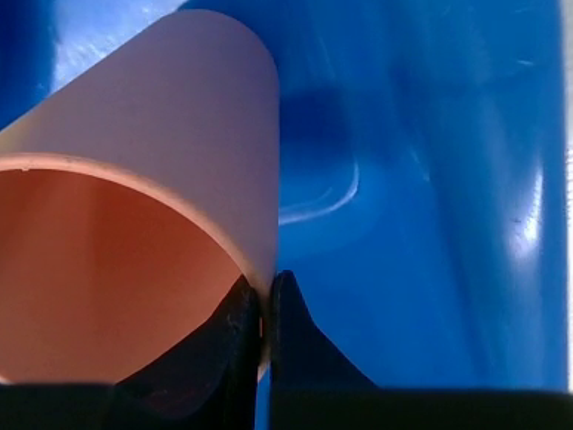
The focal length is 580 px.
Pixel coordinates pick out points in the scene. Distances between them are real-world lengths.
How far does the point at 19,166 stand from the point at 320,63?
160mm

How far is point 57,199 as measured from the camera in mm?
186

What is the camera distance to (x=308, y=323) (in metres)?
0.105

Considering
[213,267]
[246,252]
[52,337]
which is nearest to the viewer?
[246,252]

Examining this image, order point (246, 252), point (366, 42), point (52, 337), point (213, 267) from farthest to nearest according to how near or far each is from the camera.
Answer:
point (366, 42) > point (213, 267) > point (52, 337) > point (246, 252)

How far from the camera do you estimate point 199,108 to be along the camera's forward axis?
5.86 inches

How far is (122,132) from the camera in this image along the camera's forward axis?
0.401 feet

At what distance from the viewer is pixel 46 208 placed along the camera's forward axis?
18.1 centimetres

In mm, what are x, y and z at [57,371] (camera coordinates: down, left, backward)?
(43, 63, -161)

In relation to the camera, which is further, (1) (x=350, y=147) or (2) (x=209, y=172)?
(1) (x=350, y=147)

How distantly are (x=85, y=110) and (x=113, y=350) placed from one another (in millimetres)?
77

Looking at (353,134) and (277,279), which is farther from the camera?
(353,134)

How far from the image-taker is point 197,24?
21.6cm

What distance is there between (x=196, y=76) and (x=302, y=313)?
0.279 feet

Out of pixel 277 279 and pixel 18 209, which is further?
pixel 18 209

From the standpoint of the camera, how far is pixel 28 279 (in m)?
0.169

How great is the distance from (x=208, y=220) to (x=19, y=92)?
0.190 metres

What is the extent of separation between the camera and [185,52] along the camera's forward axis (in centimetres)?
18.1

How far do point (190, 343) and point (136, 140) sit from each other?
1.94 inches

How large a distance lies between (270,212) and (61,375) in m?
0.075

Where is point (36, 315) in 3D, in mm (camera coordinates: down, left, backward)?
(29, 72, -167)

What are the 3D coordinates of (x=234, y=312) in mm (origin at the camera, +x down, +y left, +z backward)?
(18, 10, -110)

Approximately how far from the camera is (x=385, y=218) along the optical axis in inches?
10.18
